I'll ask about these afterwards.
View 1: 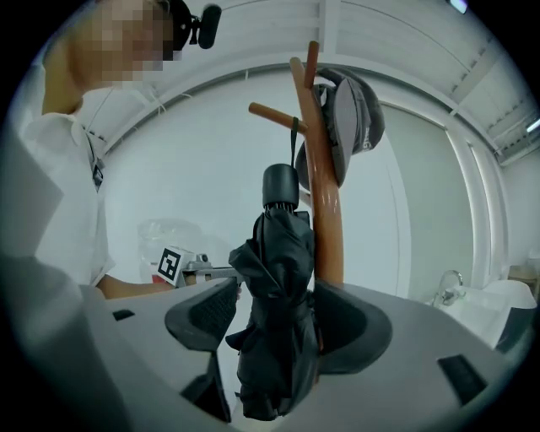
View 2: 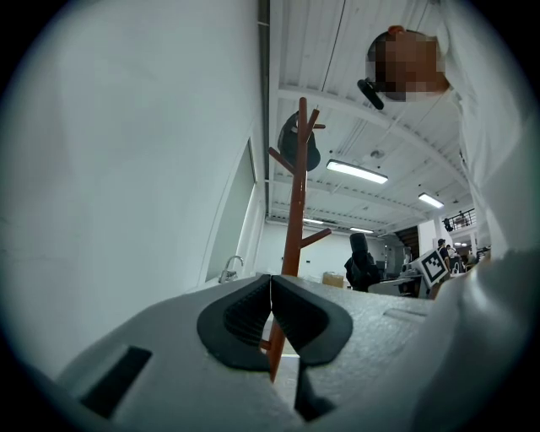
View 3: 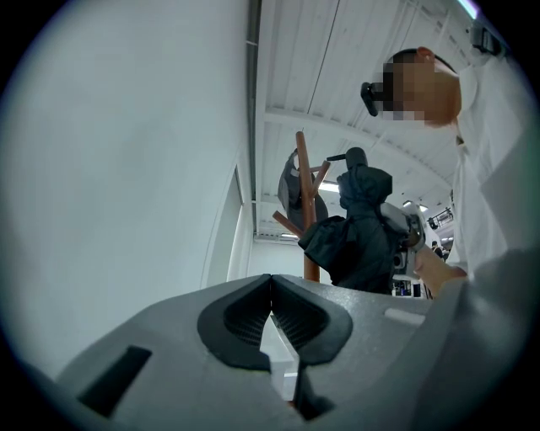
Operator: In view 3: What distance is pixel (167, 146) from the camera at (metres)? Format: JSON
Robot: {"value_m": 0.29}
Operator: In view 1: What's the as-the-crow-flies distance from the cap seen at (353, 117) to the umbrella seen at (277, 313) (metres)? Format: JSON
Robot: {"value_m": 0.22}
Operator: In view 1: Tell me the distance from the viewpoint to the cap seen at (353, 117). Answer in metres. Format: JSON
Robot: {"value_m": 0.12}
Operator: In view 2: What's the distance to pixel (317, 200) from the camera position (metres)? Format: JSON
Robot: {"value_m": 3.60}
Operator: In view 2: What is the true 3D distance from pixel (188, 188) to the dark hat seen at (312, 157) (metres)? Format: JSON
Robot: {"value_m": 0.50}
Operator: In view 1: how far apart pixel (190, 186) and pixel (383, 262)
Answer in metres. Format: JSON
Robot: {"value_m": 1.11}
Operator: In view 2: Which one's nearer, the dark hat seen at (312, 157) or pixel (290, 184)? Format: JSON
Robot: {"value": "dark hat seen at (312, 157)"}
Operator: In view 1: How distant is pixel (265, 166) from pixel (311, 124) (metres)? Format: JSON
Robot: {"value_m": 0.51}
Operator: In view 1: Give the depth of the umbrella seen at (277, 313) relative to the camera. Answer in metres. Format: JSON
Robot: {"value_m": 0.10}
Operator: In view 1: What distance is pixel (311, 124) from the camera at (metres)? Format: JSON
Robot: {"value_m": 0.14}
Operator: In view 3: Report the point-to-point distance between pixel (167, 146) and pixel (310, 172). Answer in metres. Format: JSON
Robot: {"value_m": 0.44}
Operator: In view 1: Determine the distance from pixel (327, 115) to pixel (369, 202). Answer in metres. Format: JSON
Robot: {"value_m": 0.55}
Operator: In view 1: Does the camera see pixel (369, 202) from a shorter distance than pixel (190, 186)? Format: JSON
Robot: {"value": true}
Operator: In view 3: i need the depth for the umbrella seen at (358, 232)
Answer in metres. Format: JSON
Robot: {"value_m": 0.15}
